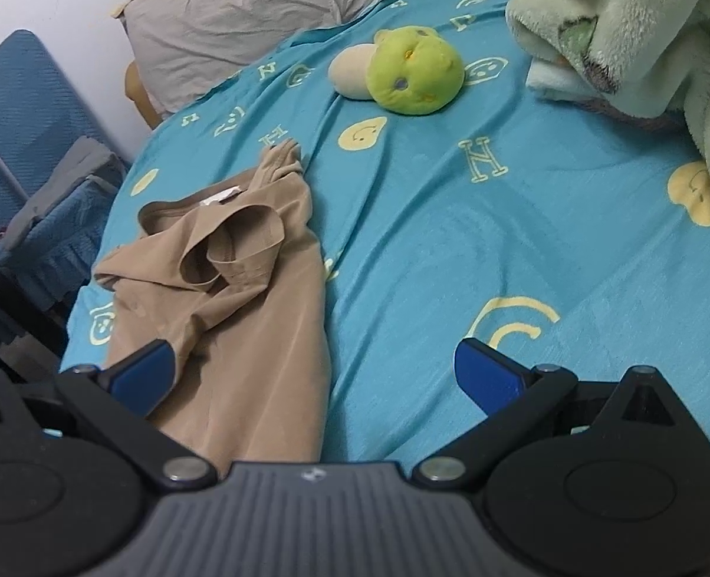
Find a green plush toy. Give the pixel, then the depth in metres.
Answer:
(412,71), 0.464 metres

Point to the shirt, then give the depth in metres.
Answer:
[244, 298], 0.337 metres

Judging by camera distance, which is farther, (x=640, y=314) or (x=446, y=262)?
(x=446, y=262)

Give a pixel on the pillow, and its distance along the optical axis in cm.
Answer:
[250,9], 85.1 cm

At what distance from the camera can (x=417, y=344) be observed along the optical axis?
0.276m

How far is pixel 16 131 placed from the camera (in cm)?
102.6

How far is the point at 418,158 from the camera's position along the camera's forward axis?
0.423 meters

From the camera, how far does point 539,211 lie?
324mm

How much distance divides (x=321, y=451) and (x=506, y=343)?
0.126m

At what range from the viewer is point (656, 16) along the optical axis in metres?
0.168

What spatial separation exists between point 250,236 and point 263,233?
0.037 feet

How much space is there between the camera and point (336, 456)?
0.244 meters

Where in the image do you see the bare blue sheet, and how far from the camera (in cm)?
(545, 204), 32.8 cm

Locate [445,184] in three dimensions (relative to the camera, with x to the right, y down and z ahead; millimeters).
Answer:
(82, -91, 381)

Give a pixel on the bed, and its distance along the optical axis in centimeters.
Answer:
(515, 239), 31.4 centimeters

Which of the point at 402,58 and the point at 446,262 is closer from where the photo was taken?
the point at 446,262

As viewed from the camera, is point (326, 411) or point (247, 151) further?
point (247, 151)

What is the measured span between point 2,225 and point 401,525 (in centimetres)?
163.9

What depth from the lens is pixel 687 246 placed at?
0.233 metres

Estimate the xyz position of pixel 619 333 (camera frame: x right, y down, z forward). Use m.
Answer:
(0.156, 0.031, 0.225)

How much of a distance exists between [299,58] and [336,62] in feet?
0.920

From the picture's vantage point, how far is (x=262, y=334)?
0.984ft
